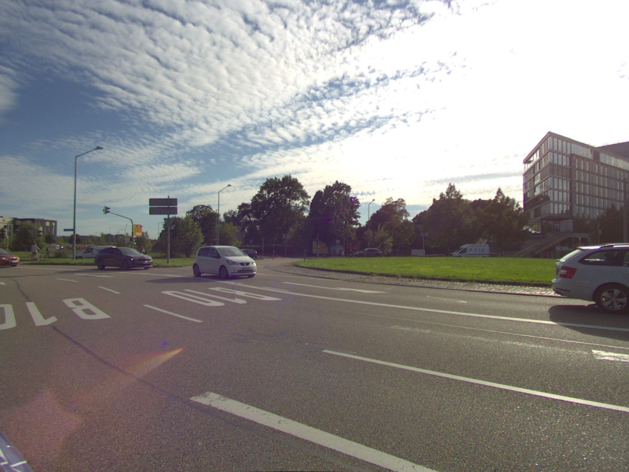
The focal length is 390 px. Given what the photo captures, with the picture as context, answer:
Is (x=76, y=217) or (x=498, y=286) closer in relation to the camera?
(x=498, y=286)

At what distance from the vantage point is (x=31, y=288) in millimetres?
14590

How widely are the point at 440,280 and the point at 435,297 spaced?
4194mm

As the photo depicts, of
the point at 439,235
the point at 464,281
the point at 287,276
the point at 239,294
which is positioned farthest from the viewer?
the point at 439,235

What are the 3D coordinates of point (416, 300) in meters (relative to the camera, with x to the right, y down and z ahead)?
(2.70, 1.66, 10.54)

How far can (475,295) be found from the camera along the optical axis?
38.0 feet

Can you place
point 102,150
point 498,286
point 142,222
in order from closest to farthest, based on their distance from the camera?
point 498,286, point 102,150, point 142,222

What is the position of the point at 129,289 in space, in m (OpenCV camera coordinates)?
(-6.53, 1.84, 13.54)

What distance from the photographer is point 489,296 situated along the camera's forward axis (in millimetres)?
11349

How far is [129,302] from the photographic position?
34.0ft

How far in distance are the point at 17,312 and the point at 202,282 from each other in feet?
25.6

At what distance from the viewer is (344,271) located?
19.6 metres

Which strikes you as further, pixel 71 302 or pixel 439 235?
pixel 439 235

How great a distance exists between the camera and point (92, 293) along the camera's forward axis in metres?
12.4

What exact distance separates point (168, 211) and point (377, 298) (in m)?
21.8

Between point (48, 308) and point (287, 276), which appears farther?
point (287, 276)

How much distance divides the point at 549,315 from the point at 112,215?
46840 mm

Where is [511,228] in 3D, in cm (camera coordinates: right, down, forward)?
(3385, -123, 6904)

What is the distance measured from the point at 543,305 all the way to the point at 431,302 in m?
2.56

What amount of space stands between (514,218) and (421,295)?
64.5 meters

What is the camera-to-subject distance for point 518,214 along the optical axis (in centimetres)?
6870

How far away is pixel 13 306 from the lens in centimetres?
965

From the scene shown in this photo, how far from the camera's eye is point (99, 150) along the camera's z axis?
114ft
